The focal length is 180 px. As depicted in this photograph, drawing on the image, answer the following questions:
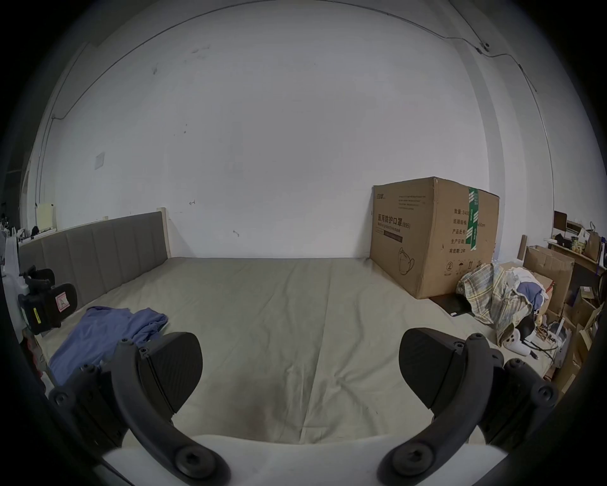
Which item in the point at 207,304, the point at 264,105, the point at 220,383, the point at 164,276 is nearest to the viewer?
the point at 220,383

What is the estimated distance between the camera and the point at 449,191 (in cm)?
53.4

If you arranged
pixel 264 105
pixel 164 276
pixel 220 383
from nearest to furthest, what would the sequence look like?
pixel 220 383 → pixel 164 276 → pixel 264 105

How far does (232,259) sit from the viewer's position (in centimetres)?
112.6

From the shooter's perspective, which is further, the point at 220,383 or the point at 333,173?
the point at 333,173

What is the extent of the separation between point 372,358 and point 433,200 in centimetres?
57.6

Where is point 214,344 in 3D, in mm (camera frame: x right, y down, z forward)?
(-244, 276, 405)

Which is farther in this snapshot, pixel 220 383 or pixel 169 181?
pixel 169 181

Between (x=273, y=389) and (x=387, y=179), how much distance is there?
127.8 cm

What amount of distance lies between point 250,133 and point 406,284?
49.71 inches

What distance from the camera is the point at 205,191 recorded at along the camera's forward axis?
108.3 cm

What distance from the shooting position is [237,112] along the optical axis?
0.963 meters

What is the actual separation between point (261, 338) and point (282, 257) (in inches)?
30.73

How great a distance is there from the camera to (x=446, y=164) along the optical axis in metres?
1.070

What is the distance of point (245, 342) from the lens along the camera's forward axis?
0.427 m

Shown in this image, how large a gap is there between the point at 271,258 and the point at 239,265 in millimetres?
244

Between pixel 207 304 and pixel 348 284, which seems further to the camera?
pixel 348 284

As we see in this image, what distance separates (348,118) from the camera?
996 millimetres

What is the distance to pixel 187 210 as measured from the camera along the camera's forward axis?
1.102m

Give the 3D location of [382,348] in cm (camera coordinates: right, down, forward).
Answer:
(21.0, 28.0, 39.8)

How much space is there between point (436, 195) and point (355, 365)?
630 millimetres

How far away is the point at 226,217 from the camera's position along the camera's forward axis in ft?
3.717

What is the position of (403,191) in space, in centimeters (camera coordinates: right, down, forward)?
(48.2, -25.2, 75.9)
